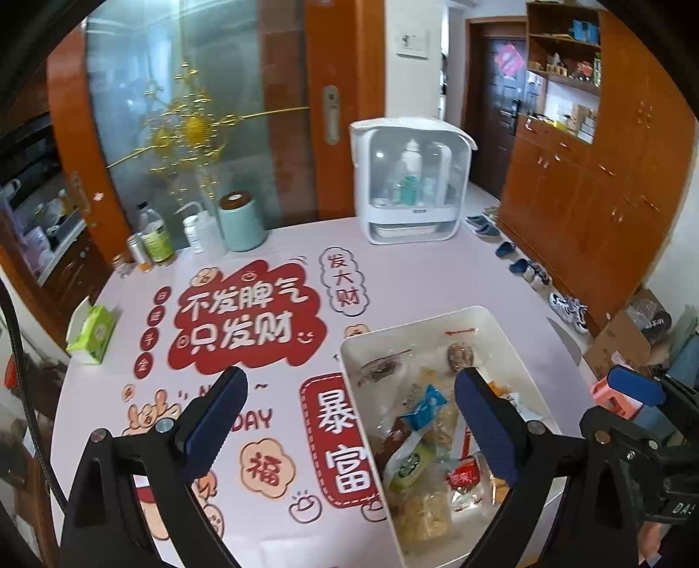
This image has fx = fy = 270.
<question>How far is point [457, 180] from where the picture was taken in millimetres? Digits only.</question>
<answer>536</answer>
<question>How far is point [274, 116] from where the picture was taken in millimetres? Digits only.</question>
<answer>541</answer>
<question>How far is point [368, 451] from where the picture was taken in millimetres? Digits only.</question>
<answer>250</answer>
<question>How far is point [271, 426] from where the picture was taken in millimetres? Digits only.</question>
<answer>347</answer>
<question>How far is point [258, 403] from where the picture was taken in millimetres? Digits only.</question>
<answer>373</answer>
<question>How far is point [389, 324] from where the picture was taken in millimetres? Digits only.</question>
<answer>475</answer>
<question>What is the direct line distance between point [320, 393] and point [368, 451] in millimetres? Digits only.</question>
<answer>151</answer>
